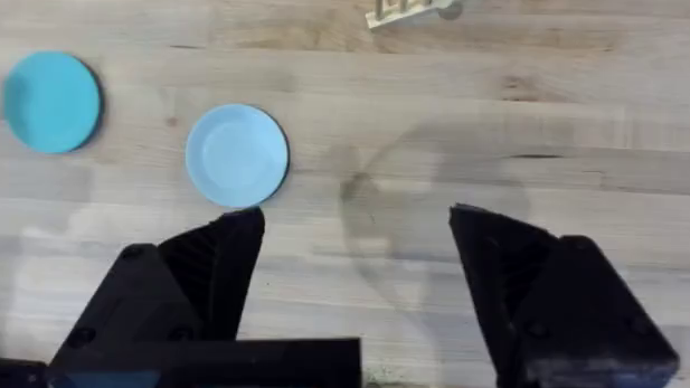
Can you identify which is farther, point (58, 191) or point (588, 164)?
point (58, 191)

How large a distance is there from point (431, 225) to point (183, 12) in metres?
0.361

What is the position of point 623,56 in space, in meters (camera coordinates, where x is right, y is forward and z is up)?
(0.291, 0.417, 0.144)

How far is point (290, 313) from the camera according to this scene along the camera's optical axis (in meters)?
0.471

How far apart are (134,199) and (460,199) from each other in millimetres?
369

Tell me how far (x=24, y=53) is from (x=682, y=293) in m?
0.779

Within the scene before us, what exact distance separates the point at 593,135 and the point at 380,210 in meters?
0.239

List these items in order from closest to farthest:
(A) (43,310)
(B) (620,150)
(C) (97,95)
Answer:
(B) (620,150) → (C) (97,95) → (A) (43,310)

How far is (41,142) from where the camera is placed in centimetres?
47.5

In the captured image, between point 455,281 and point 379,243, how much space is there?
0.307 ft

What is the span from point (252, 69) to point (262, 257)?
211 millimetres

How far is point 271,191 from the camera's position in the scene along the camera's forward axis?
453 millimetres

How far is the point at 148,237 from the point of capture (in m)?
0.479

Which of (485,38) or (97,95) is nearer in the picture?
(485,38)

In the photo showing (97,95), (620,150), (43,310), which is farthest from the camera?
(43,310)

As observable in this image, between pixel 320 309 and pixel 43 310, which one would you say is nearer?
pixel 320 309

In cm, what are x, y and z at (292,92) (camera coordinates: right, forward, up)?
(-5.8, 45.1, 11.2)

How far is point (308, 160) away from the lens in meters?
0.455

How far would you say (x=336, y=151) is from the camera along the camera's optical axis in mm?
452

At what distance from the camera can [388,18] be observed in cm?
42.0

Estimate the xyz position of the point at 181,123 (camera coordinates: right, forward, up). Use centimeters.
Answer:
(-18.4, 46.4, 8.0)

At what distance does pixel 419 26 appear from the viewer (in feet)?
1.420

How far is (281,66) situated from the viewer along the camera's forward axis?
1.474 feet
